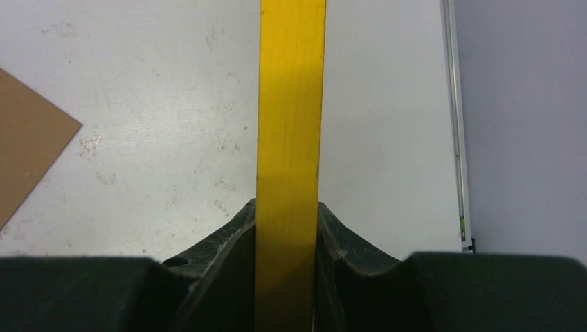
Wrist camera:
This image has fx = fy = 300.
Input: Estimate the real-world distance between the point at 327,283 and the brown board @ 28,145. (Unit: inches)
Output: Approx. 18.0 in.
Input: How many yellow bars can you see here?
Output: Just one
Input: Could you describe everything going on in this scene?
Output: A long yellow bar runs down the middle of the view, with its lower part between the black fingers of a gripper. Behind it is a pale, scuffed surface with the corner of a flat brown piece at the left. A plain grey area fills the right side, beyond a thin strip along the edge of the pale surface.
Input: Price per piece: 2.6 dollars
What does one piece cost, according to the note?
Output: 2.6 dollars
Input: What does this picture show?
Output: It shows a long yellow bar between black gripper fingers, above a worn, whitish surface.
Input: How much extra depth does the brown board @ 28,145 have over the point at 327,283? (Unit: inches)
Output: Approx. 11.9 in.
